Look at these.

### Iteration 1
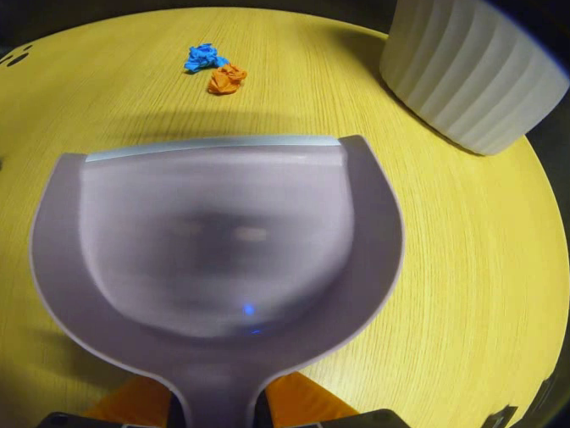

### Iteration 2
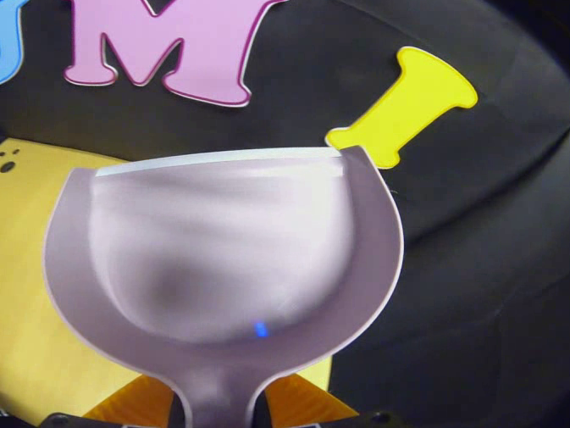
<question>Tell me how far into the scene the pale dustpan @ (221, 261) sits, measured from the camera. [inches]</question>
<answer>6 inches</answer>
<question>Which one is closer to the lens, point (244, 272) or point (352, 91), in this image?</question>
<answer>point (244, 272)</answer>
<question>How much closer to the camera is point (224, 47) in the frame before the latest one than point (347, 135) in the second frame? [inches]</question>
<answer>7 inches</answer>
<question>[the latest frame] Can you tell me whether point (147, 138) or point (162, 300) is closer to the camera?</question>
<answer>point (162, 300)</answer>
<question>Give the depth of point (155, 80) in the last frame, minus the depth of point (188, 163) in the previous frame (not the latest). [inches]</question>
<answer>7 inches</answer>
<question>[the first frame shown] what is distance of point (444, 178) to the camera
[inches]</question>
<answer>8 inches</answer>
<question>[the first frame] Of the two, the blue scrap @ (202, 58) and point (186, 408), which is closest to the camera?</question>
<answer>point (186, 408)</answer>
